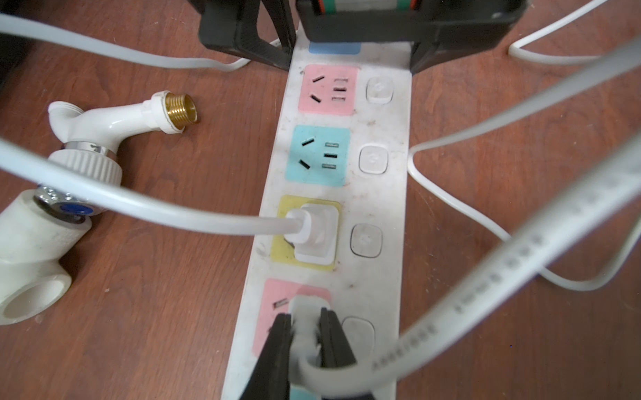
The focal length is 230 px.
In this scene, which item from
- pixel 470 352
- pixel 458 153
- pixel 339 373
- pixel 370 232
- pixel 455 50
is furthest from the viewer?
pixel 458 153

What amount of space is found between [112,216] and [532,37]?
1.102ft

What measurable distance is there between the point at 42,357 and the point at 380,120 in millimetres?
243

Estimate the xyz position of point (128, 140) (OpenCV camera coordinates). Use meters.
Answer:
(-0.147, -0.042, 0.171)

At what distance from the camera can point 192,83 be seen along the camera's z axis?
183mm

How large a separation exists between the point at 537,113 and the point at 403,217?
143 millimetres

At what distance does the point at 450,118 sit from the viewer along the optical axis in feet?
0.568

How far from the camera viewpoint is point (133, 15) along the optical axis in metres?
0.203

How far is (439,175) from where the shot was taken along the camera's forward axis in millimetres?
163

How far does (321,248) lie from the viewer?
0.371 feet

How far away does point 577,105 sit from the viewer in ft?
0.573

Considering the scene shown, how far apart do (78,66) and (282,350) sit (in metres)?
0.275

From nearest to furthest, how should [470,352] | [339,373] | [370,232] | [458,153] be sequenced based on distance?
1. [339,373]
2. [370,232]
3. [470,352]
4. [458,153]

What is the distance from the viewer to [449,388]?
0.133m

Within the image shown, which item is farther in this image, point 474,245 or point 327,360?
point 474,245

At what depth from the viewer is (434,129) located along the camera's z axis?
17.1 cm

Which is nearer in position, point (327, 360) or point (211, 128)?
point (327, 360)

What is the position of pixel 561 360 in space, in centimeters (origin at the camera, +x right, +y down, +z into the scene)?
(13.3, 8.3, 13.6)

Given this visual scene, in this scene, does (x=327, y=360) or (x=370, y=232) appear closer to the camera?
(x=327, y=360)

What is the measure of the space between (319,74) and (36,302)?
21.5 cm

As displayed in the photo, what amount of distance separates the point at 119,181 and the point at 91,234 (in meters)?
0.039

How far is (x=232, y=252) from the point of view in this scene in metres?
0.151

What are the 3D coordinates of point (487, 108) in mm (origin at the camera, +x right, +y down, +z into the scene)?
(122, -63, 175)
